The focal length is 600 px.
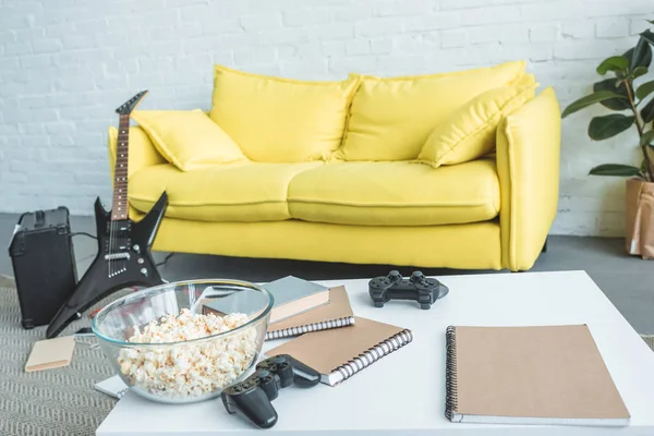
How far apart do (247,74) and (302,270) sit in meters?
1.03

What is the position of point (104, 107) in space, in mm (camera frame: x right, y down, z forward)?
(-1365, -678, 3670)

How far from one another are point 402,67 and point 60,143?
227cm

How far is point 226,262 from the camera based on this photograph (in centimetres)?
276

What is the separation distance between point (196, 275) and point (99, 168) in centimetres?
164

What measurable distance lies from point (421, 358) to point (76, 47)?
3.41 meters

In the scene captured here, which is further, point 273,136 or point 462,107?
point 273,136

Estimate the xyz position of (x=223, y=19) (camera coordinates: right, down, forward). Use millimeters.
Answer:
(-557, -1076, 3240)

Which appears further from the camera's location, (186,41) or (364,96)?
(186,41)

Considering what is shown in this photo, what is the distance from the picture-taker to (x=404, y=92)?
2.54 metres

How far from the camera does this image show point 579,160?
8.98ft

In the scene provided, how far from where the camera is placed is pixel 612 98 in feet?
7.96

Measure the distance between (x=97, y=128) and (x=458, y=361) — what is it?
3351 mm

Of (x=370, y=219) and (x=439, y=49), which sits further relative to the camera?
(x=439, y=49)

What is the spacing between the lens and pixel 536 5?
2.68 metres

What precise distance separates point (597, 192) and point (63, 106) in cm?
313

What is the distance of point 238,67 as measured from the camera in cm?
328

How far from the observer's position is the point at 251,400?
2.54 ft

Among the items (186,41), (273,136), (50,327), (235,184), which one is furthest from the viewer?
(186,41)

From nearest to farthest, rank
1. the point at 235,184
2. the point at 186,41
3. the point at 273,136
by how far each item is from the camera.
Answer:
the point at 235,184 → the point at 273,136 → the point at 186,41

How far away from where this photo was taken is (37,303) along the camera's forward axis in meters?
2.04

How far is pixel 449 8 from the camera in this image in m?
2.81

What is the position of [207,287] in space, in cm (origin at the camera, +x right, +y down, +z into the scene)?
(-21, 12, 107)
